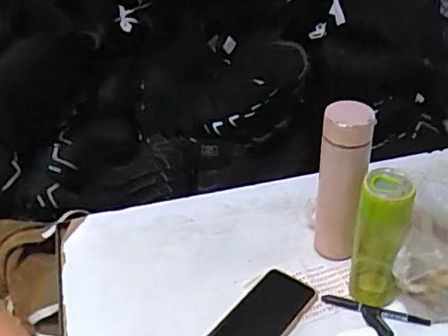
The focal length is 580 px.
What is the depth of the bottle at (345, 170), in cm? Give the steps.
Opposite edges: (353, 100), (326, 258)
Actual size ≈ 21.9 cm
Size in the image = sqrt((353 - 326)^2 + (258 - 100)^2) = 160 px
Distance from the camera = focal length * actual size / size in the image = 580 * 21.9 / 160 = 79.4 cm
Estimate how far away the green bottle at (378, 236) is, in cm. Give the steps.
Opposite edges: (394, 168), (367, 305)
Actual size ≈ 17.9 cm
Size in the image = sqrt((394 - 367)^2 + (305 - 168)^2) = 140 px
Distance from the camera = focal length * actual size / size in the image = 580 * 17.9 / 140 = 74.2 cm
